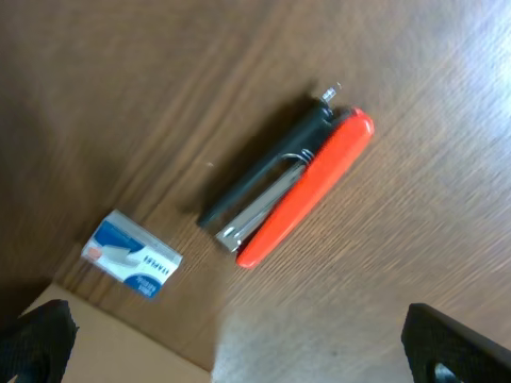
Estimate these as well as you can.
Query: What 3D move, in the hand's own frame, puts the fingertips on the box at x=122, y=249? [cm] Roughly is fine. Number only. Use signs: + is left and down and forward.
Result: +7, +5, +10
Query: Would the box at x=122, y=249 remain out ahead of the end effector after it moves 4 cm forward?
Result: Yes.
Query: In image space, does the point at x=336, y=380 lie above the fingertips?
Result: No.
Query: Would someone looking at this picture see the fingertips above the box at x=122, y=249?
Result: No.
